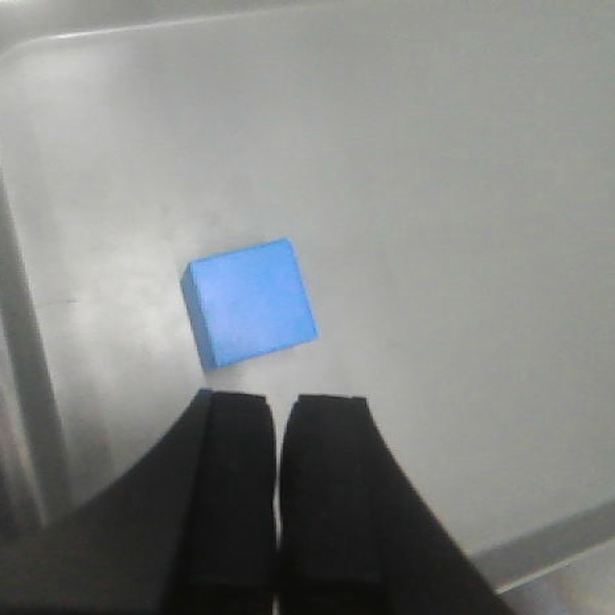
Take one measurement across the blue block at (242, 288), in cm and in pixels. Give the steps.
Real size ≈ 3.4 cm
Opposite edges: (232, 252), (261, 353)
Size in pixels = sqrt((261 - 232)^2 + (353 - 252)^2) = 105 px
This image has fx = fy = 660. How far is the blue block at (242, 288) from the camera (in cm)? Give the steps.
Depth = focal length * real size / size in pixels = 660 * 3.4 / 105 = 21.4 cm
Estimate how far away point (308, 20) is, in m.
0.278
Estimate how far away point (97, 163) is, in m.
0.244
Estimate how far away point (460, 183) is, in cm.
28.3
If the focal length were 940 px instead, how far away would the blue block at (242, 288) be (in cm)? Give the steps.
Depth = focal length * real size / size in pixels = 940 * 3.4 / 105 = 30.4 cm
